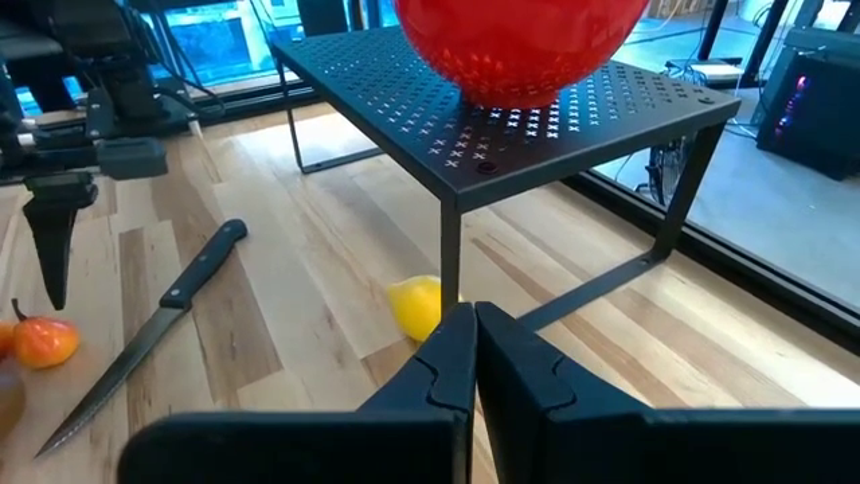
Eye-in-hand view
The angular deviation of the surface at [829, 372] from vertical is 90°.
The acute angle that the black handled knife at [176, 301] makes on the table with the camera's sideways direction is 78°.
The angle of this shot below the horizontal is 37°.
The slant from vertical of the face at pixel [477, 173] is 89°.
